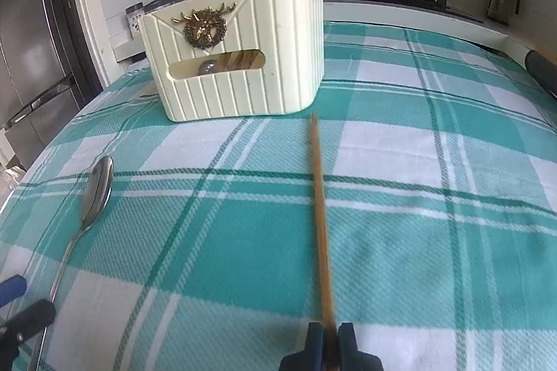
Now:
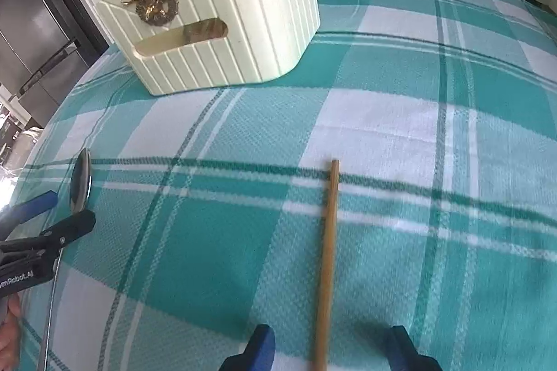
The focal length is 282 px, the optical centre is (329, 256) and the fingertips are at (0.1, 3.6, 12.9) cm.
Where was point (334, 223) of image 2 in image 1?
[373, 213]
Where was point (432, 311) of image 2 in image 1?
[466, 274]
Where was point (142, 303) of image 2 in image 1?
[179, 294]
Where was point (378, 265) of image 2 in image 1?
[416, 242]
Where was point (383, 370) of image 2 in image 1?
[441, 324]
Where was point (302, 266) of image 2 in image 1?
[352, 246]
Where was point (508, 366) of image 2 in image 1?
[537, 312]
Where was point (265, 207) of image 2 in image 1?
[309, 203]
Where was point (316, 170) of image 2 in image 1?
[349, 177]
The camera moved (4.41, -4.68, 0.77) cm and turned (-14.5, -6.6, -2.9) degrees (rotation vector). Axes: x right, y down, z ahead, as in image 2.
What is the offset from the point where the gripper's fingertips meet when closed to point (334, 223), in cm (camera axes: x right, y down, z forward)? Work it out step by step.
Same point in image 1: (373, 213)
Lens distortion: small
Corrected for the turn = (373, 213) rotated by (14.5, 6.6, 2.9) degrees = (416, 136)
Disparity in y = 136 - 223 = -87 px
Pixels from centre = 136 - 256 = -120 px
Depth = (focal length * move down - pixels from centre * move ahead) / disparity = (282 * (-4.68) - (-120) * 0.77) / (-87) = (-1319.76 - (-92.4)) / (-87) = -1227.36 / (-87) = 14.1 cm
Right of the camera = (x - centre x) * depth / focal length = (334 - 329) * 14.1 / 282 = 0.2 cm
Down from the camera = (y - centre y) * depth / focal length = (223 - 256) * 14.1 / 282 = -1.7 cm
From the fingertips = (right, down, depth) - fingertips = (0.2, -1.7, 14.1) - (0.1, 3.6, 12.9) = (0.1, -5.3, 1.2) cm
Between the fingers? no
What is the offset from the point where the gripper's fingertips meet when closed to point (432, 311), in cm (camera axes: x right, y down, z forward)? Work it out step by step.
Same point in image 1: (466, 274)
Lens distortion: large, but it has little effect on this depth
Corrected for the turn = (466, 274) rotated by (14.5, 6.6, 2.9) degrees = (512, 209)
Disparity in y = 209 - 311 = -102 px
Pixels from centre = 209 - 256 = -47 px
Depth = (focal length * move down - pixels from centre * move ahead) / disparity = (282 * (-4.68) - (-47) * 0.77) / (-102) = (-1319.76 - (-36.19)) / (-102) = -1283.57 / (-102) = 12.6 cm
Right of the camera ≈ 4.9 cm
Down from the camera ≈ 2.6 cm
From the fingertips = (right, down, depth) - fingertips = (4.9, 2.6, 12.6) - (0.1, 3.6, 12.9) = (4.8, -1.0, -0.3) cm
Between the fingers? maybe
